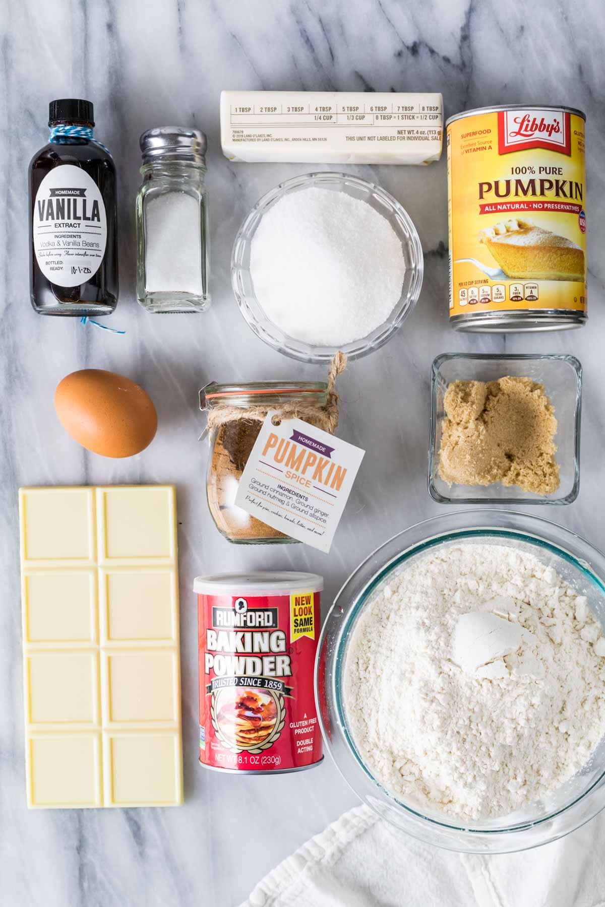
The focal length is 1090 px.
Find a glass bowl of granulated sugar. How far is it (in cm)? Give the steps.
Position in the image: (325, 267)
Edge pixels: (239, 305), (415, 227)
Apparent size = √((415 - 239)² + (305 - 227)²) = 193 px
True size ≈ 10.3 cm
Distance from the camera = focal length · true size / apparent size = 1090 · 10.3 / 193 = 58.2 cm
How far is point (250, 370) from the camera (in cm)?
61.2
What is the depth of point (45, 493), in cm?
60.5
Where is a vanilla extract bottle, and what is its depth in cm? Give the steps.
Position in the image: (72, 217)
Edge pixels: (71, 98), (74, 314)
Apparent size = √((74 - 71)² + (314 - 98)²) = 216 px
True size ≈ 11.4 cm
Distance from the camera = focal length · true size / apparent size = 1090 · 11.4 / 216 = 57.5 cm
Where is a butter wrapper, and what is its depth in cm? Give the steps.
Position in the image: (331, 126)
Edge pixels: (221, 126), (442, 128)
Apparent size = √((442 - 221)² + (128 - 126)²) = 221 px
True size ≈ 11.9 cm
Distance from the camera = focal length · true size / apparent size = 1090 · 11.9 / 221 = 58.7 cm
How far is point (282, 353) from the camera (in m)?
0.602
